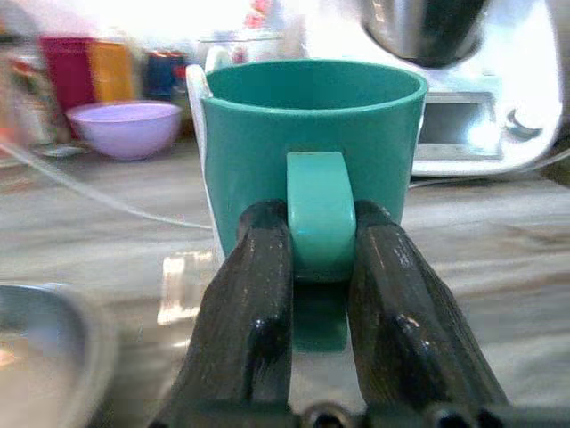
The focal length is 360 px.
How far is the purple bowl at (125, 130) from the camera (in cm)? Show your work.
Real size: about 12.9 cm
Edge pixels: (81, 132), (178, 129)
Size in pixels = sqrt((178 - 81)^2 + (132 - 129)^2) = 97 px
Distance = focal length * real size / size in pixels = 360 * 12.9 / 97 = 47.9 cm
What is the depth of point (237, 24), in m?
0.617
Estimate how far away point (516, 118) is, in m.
0.419
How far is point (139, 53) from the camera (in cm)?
59.6
